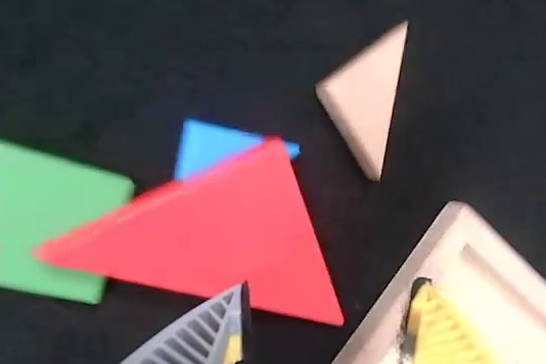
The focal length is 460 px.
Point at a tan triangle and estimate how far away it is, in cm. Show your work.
Pixel: (368, 97)
Opposite edges: (316, 87), (394, 102)
Apparent span = √((394 − 316)² + (102 − 87)²) = 79 px
Actual span ≈ 2.5 cm
Distance from the camera = focal length × actual span ÷ apparent span = 460 × 2.5 ÷ 79 = 14.6 cm
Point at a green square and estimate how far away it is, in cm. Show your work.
Pixel: (25, 220)
Opposite edges: (20, 290), (59, 157)
Apparent span = √((59 − 20)² + (290 − 157)²) = 139 px
Actual span ≈ 3.5 cm
Distance from the camera = focal length × actual span ÷ apparent span = 460 × 3.5 ÷ 139 = 11.6 cm
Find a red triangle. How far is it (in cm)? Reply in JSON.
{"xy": [211, 235], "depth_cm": 12.7}
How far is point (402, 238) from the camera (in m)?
0.159
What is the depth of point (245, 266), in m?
0.133
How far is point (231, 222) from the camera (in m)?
0.128
